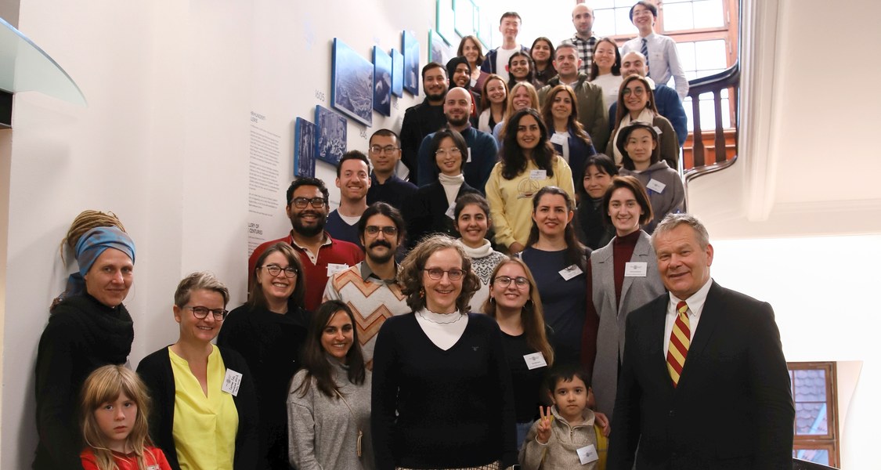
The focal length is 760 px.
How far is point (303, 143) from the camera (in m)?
4.793
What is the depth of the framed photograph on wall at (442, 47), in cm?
766.0
